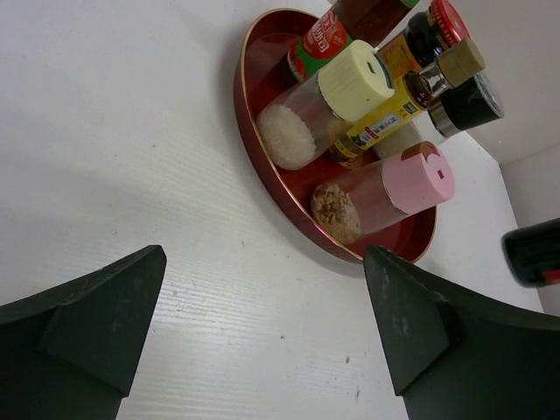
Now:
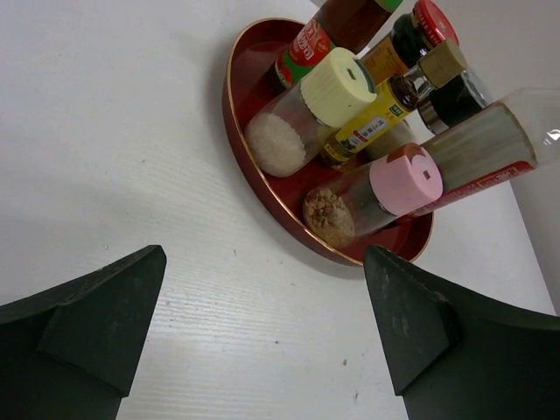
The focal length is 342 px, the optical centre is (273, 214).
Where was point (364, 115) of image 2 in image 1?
[377, 112]
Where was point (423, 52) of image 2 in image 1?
[437, 51]
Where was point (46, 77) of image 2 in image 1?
[56, 53]
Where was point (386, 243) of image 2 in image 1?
[386, 242]
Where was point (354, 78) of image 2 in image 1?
[374, 72]
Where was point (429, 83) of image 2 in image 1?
[445, 81]
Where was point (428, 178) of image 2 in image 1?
[442, 177]
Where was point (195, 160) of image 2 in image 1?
[205, 148]
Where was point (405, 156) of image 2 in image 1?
[421, 154]
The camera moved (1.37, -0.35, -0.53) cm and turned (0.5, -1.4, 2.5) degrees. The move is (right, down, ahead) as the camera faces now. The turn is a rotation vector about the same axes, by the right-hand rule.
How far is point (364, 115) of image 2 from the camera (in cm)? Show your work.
In image 1: (377, 112)
Lens distortion: small
With the camera's turn undone = (377, 112) rotated by (-0.5, 1.4, -2.5) degrees = (381, 110)
Disparity in x = 381 - 364 = 17 px
Pixels from centre = 381 - 273 = 108 px
Depth = (focal length * move right - pixels from centre * move ahead) / disparity = (342 * 1.37 - 108 * (-0.53)) / 17 = (468.54 - (-57.24)) / 17 = 525.78 / 17 = 30.9 cm
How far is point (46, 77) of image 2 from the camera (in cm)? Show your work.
In image 1: (56, 53)
Lens distortion: small
With the camera's turn undone = (56, 53) rotated by (-0.5, 1.4, -2.5) degrees = (62, 68)
Disparity in x = 62 - 46 = 16 px
Pixels from centre = 62 - 273 = -211 px
Depth = (focal length * move right - pixels from centre * move ahead) / disparity = (342 * 1.37 - (-211) * (-0.53)) / 16 = (468.54 - 111.83) / 16 = 356.71 / 16 = 22.3 cm
